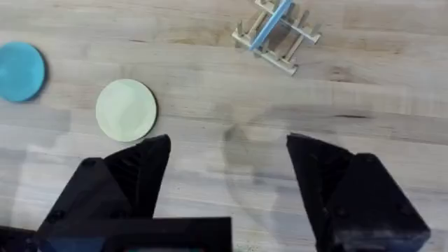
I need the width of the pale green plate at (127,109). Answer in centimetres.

11.8 cm.

